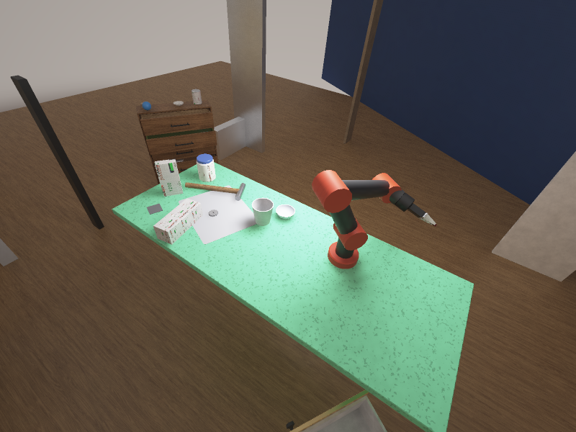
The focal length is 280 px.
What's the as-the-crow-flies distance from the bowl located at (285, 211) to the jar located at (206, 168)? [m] roughly 0.44 meters
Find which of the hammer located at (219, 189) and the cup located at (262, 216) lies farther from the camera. the hammer
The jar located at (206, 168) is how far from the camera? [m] roughly 1.34 meters
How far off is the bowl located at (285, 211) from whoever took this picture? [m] roughly 1.27 meters
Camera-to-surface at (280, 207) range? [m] roughly 1.26 meters
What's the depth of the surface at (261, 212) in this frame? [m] roughly 1.12 meters
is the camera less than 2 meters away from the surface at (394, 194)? yes
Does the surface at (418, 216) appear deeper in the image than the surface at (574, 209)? no
